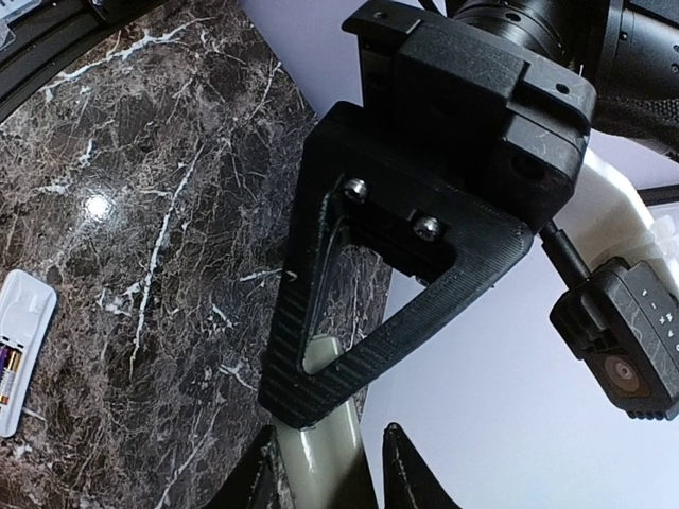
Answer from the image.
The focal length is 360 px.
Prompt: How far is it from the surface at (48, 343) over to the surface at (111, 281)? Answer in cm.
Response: 8.7

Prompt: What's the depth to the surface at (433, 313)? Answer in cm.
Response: 8.3

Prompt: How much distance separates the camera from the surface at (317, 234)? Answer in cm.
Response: 9.4

